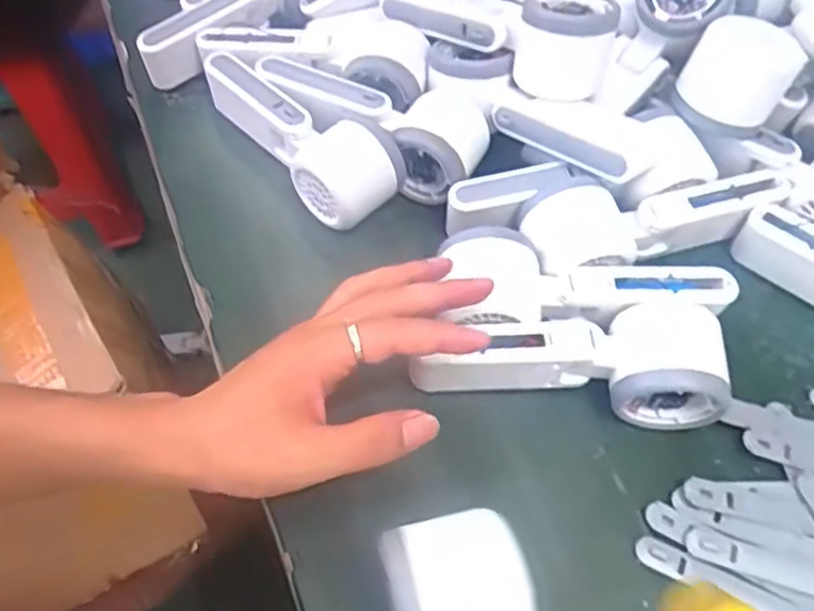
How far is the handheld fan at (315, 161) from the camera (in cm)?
47.3
